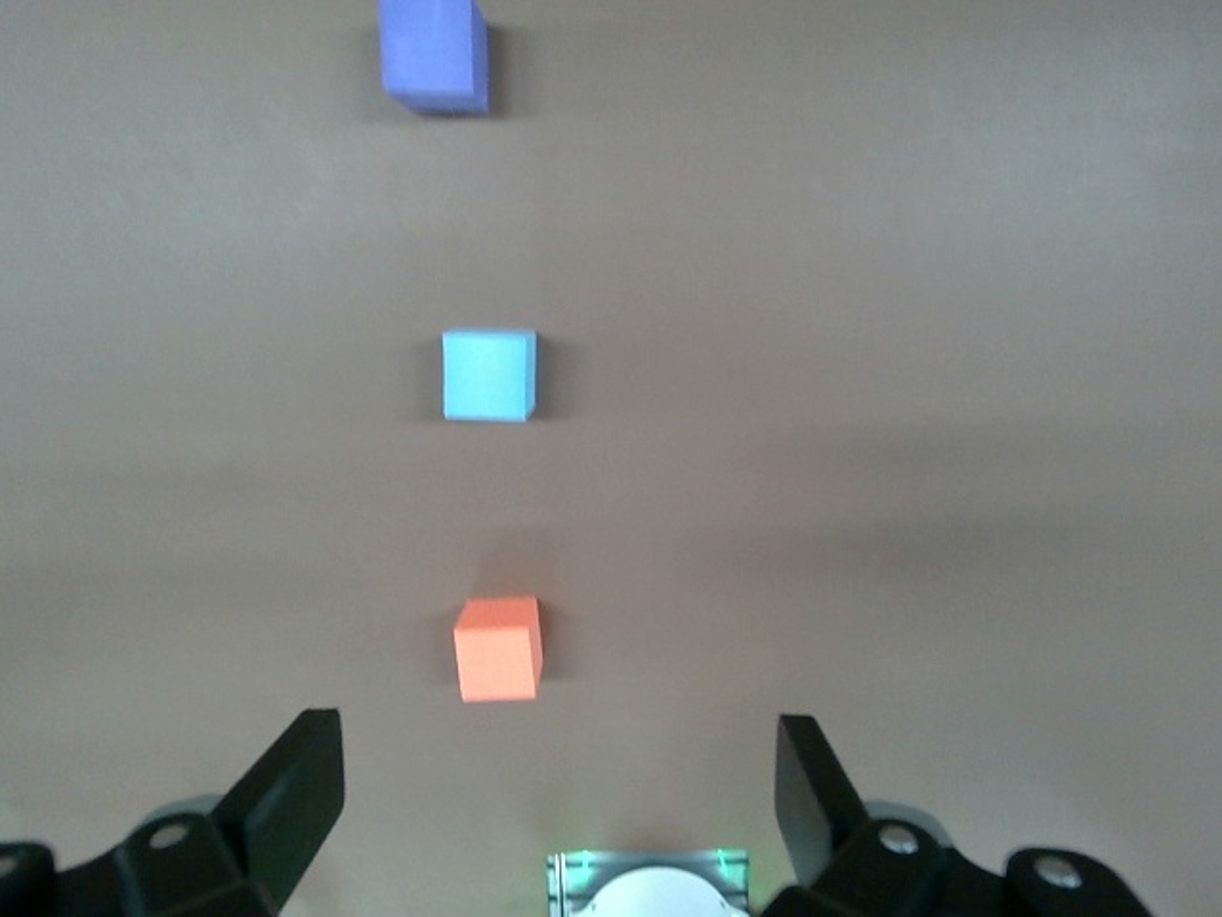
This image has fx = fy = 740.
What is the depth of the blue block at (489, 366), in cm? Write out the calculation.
Physical size ≈ 6.4 cm
Opposite edges: (489, 331), (489, 421)
Size in pixels = 421 - 331 = 90 px
Distance = focal length * physical size / size in pixels = 740 * 6.4 / 90 = 52.6 cm
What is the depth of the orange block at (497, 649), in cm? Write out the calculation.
Physical size ≈ 8.5 cm
Opposite edges: (495, 599), (501, 702)
Size in pixels = sqrt((501 - 495)^2 + (702 - 599)^2) = 103 px
Distance = focal length * physical size / size in pixels = 740 * 8.5 / 103 = 61.1 cm
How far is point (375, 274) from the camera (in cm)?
57.2
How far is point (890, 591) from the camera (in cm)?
64.1
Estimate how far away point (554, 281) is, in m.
0.57
